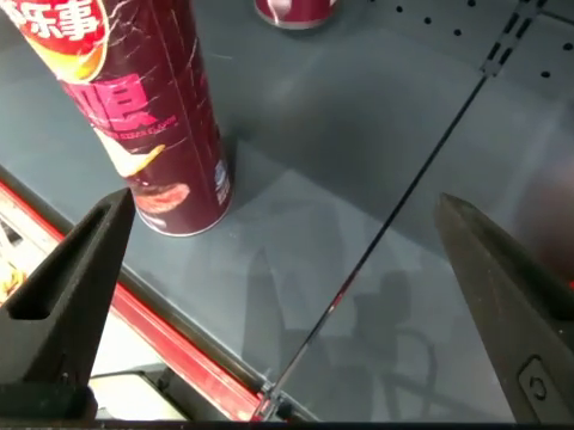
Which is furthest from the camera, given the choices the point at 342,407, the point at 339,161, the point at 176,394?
the point at 176,394

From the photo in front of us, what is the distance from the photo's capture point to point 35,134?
315mm

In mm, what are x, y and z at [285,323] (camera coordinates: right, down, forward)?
(-1, 68, 246)

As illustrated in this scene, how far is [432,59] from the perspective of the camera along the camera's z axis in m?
0.35

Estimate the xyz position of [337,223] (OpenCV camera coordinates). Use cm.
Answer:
(3.5, 0.6, 27.8)

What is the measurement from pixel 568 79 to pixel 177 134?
0.999 feet

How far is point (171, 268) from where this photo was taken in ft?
0.85

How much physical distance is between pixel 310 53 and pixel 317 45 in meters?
0.01

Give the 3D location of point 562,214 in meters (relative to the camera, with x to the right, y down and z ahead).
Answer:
(0.191, 0.000, 0.283)

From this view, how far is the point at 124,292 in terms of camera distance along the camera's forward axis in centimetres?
25.0

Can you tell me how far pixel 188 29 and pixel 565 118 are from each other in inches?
12.00

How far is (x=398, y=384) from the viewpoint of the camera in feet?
0.76

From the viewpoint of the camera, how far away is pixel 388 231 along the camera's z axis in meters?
0.28

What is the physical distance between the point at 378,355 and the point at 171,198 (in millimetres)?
154

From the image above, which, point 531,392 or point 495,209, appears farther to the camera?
point 495,209

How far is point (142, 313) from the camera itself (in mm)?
247

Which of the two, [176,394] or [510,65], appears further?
[176,394]

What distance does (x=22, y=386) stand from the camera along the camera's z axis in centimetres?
5.9

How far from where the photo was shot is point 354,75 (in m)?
0.34

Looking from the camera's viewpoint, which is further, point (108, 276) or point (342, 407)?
point (342, 407)

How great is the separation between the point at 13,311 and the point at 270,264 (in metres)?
0.20

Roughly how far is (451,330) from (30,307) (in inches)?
9.31

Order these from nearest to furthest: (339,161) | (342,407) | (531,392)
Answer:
(531,392) → (342,407) → (339,161)
